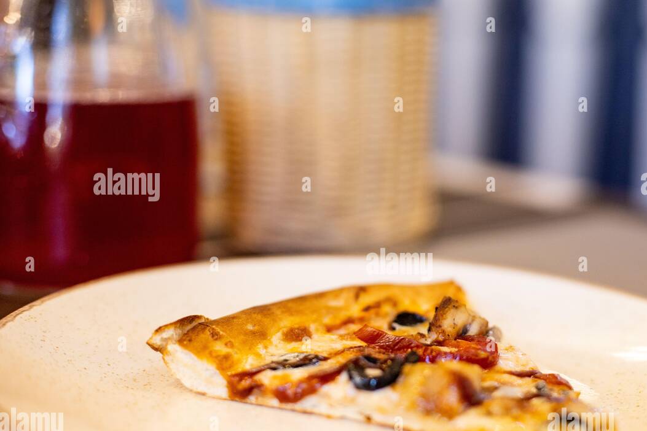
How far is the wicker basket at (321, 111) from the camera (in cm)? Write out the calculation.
Edges: (321, 0), (321, 250)
Actual size ≈ 11.5 cm
Size in pixels = 250 − 0 = 250 px
Focal length ≈ 1540 px
Depth = focal length × actual size / size in pixels = 1540 × 11.5 / 250 = 70.8 cm
